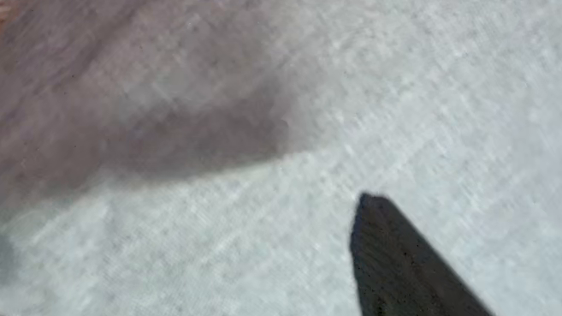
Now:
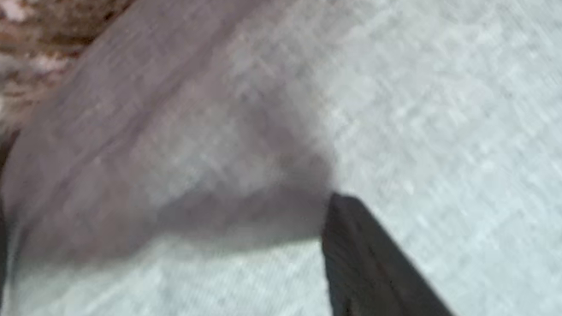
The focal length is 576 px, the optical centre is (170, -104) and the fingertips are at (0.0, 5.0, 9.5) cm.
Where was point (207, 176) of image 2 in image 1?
[157, 106]
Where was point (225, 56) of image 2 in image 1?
out of view
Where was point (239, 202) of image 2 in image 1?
[187, 132]
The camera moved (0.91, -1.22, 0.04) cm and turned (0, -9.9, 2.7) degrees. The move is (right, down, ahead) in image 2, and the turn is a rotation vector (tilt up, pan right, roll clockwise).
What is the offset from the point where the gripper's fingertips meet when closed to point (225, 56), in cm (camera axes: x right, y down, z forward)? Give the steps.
In image 1: out of view, so can't triangulate
Depth by eye: about 8.6 cm
Right of the camera: about 0.8 cm
Down from the camera: about 2.2 cm
Offset = (right, down, depth) - fingertips = (0.8, 2.2, 8.6) - (0.0, 5.0, 9.5) = (0.8, -2.8, -0.9) cm
If I closed now, would that point be between the fingertips? no
